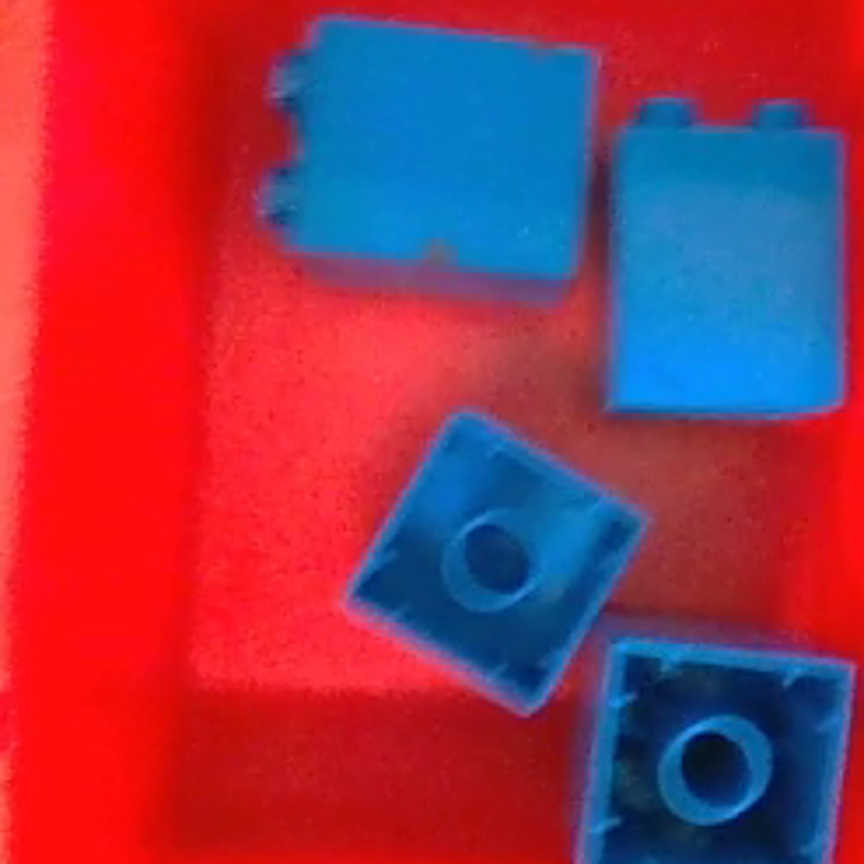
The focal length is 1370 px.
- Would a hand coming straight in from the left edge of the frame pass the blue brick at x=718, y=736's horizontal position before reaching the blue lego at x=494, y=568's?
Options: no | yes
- no
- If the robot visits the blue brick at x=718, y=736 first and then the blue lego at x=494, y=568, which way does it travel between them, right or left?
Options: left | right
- left
